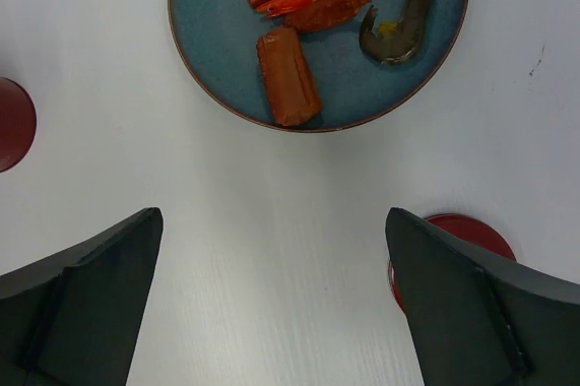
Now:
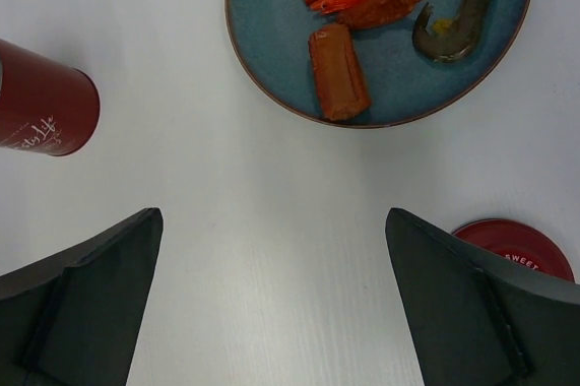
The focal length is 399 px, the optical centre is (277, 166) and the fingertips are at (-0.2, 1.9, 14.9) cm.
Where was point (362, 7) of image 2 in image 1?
[308, 10]
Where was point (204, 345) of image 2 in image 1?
[165, 361]
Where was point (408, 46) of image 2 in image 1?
[356, 48]
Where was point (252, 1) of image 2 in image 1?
[196, 4]
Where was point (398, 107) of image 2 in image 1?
[349, 110]
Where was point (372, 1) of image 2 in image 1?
[318, 4]
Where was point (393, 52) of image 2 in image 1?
[341, 54]
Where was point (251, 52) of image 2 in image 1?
[198, 57]
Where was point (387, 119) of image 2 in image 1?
[339, 122]
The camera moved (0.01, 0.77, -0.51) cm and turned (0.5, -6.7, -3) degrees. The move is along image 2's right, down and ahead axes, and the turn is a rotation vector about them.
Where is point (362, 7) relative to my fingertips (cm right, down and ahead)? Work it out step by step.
Same point in image 1: (308, 10)
Lens distortion: small
With the camera's turn undone = (308, 10) rotated by (-0.5, 6.7, 3) degrees = (364, 14)
Parallax in y = 14 - 7 = 7 px, too small to triangulate
Estimated depth ~ 28.6 cm
Right of the camera = (x - centre x) * depth / focal length = (362 - 277) * 28.6 / 399 = 6.1 cm
Down from the camera = (y - centre y) * depth / focal length = (7 - 166) * 28.6 / 399 = -11.4 cm
From the fingertips = (right, down, depth) - fingertips = (6.1, -11.4, 28.6) - (-0.2, 1.9, 14.9) = (6.3, -13.3, 13.7) cm
Would closing now pinch that exact spot? no
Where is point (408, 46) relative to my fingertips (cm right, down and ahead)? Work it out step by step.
Same point in image 1: (356, 48)
Lens distortion: small
With the camera's turn undone = (356, 48) rotated by (-0.5, 6.7, 3) degrees = (412, 54)
Parallax in y = 54 - 46 = 8 px, too small to triangulate
Estimated depth ~ 29.0 cm
Right of the camera = (x - centre x) * depth / focal length = (408 - 277) * 29.0 / 399 = 9.5 cm
Down from the camera = (y - centre y) * depth / focal length = (46 - 166) * 29.0 / 399 = -8.7 cm
From the fingertips = (right, down, depth) - fingertips = (9.5, -8.7, 29.0) - (-0.2, 1.9, 14.9) = (9.7, -10.6, 14.1) cm
Would closing now pinch that exact spot? no
